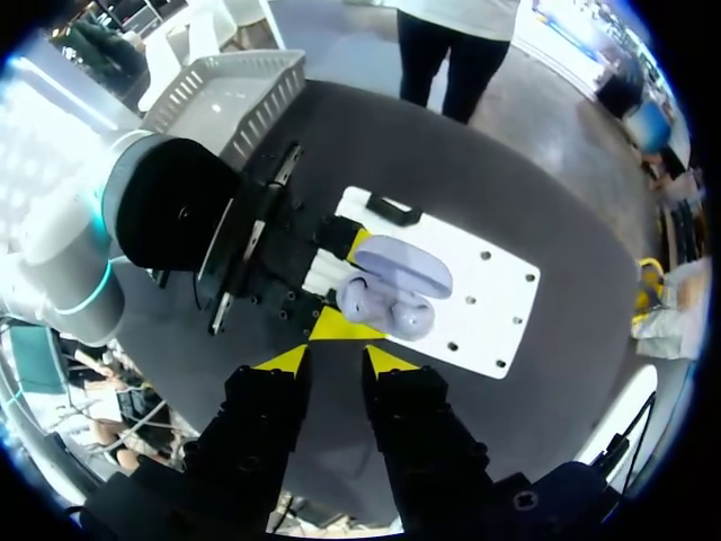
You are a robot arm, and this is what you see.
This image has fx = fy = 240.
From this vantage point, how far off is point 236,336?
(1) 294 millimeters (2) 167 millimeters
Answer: (1) 294 millimeters
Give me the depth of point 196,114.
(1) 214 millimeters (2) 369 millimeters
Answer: (2) 369 millimeters
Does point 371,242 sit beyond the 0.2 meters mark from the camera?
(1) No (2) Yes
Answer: (1) No
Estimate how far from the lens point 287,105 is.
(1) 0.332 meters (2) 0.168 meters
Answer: (1) 0.332 meters
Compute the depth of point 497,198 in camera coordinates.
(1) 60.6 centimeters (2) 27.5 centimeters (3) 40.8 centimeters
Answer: (2) 27.5 centimeters
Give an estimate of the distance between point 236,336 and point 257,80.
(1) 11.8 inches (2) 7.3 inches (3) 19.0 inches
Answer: (3) 19.0 inches
